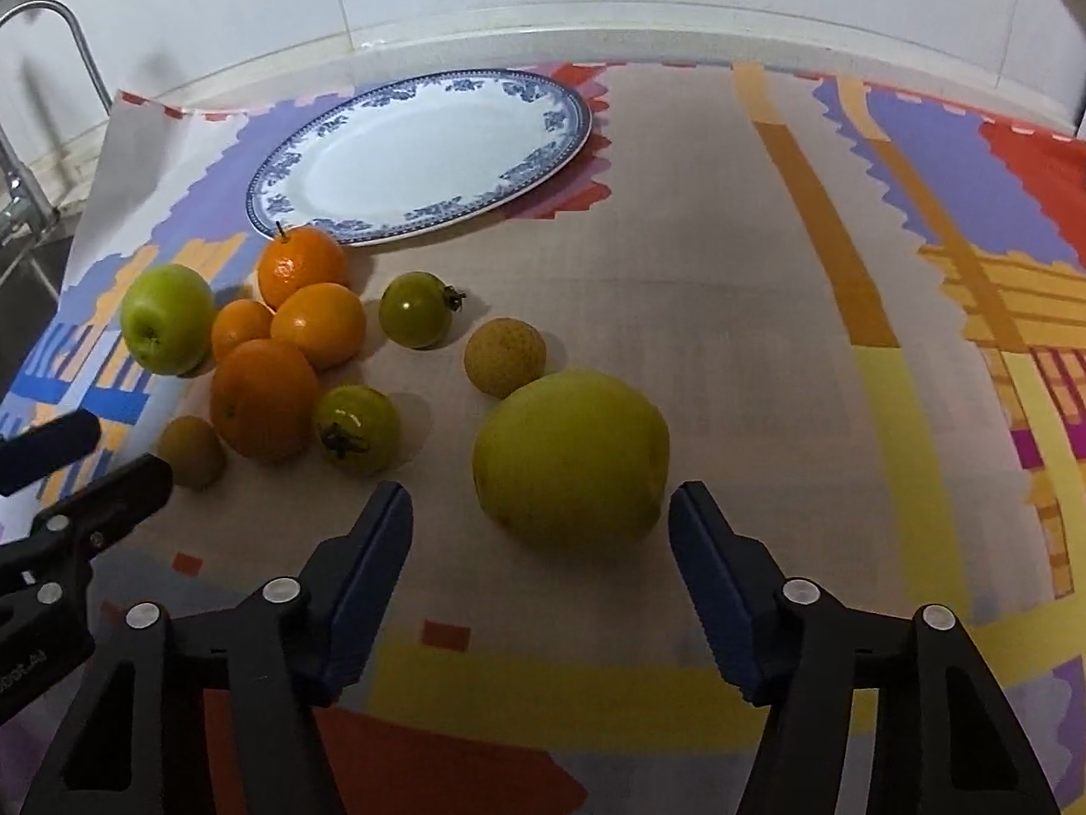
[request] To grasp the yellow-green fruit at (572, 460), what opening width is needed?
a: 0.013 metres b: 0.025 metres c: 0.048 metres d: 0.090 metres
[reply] c
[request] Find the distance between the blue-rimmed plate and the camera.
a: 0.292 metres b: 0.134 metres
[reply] a
